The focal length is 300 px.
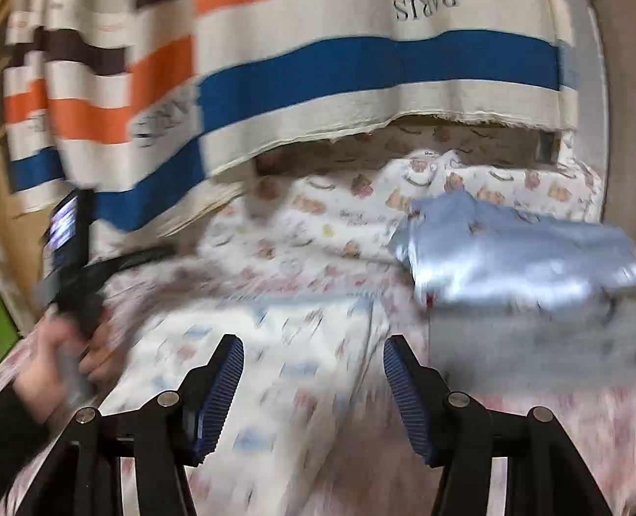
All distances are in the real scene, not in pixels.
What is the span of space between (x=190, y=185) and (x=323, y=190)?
19.1 centimetres

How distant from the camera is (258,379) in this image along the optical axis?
0.259m

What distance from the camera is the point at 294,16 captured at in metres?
0.249

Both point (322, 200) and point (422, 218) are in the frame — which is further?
point (322, 200)

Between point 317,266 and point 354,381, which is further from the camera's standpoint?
point 317,266

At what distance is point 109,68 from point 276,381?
522mm

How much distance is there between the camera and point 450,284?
0.741 feet

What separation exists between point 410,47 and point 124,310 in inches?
22.59

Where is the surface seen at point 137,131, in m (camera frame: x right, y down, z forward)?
(-0.224, -0.159, 0.302)

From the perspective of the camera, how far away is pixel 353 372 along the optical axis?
266 mm

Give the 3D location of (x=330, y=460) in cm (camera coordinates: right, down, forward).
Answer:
(1.0, 15.1, 18.7)

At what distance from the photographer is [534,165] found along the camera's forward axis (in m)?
0.349

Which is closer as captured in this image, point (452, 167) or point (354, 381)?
point (354, 381)

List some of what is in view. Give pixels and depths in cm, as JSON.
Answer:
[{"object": "folded silver-blue garment", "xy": [509, 251], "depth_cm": 20.5}, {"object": "white pants", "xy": [274, 373], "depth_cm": 26.4}, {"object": "striped cloth", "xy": [363, 65], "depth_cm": 27.3}]

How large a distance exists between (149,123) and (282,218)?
228 mm

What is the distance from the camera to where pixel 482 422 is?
6.2 centimetres

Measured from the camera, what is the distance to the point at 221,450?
193 mm

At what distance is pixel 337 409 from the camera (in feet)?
0.756
